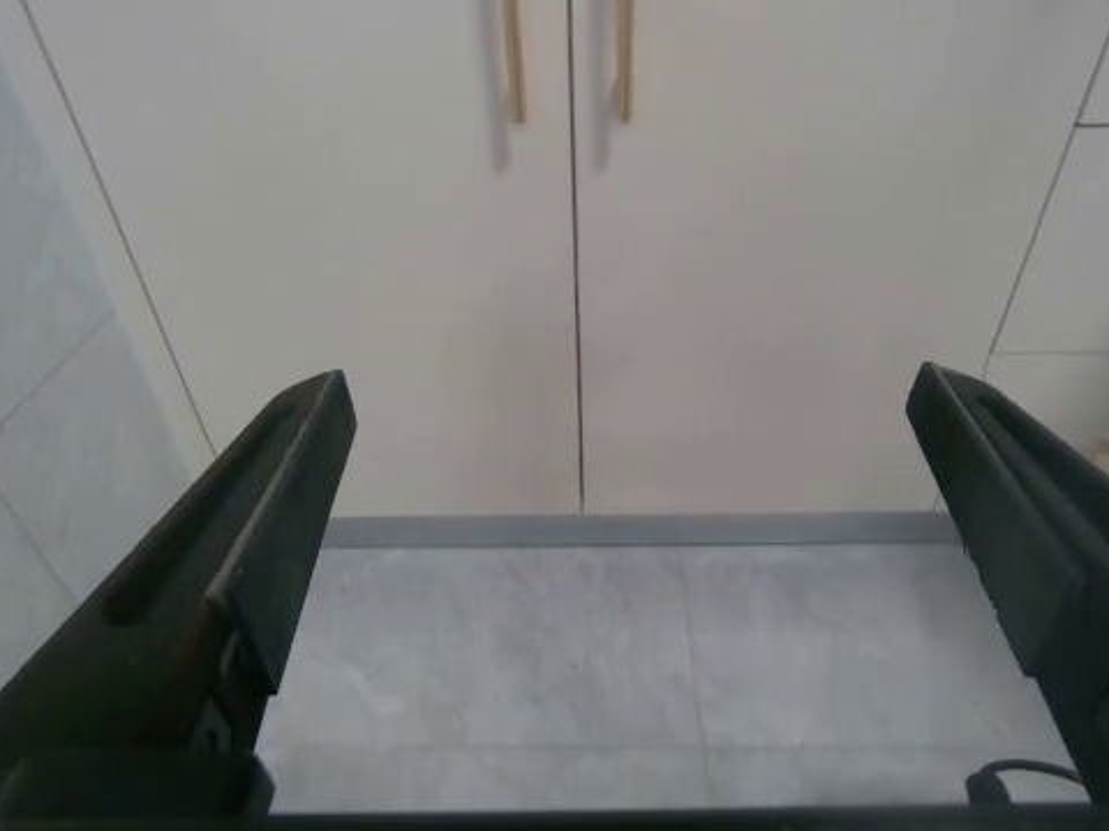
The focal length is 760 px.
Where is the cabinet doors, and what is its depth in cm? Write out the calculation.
Position in the image: (770, 231)
Edge pixels: (581, 256), (1022, 256)
Size in pixels = 1022 - 581 = 441 px
Actual size ≈ 40.3 cm
Distance from the camera = focal length * actual size / size in pixels = 760 * 40.3 / 441 = 69.5 cm
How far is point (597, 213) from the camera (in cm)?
66.3
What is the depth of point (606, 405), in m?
0.80
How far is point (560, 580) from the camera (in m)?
0.98
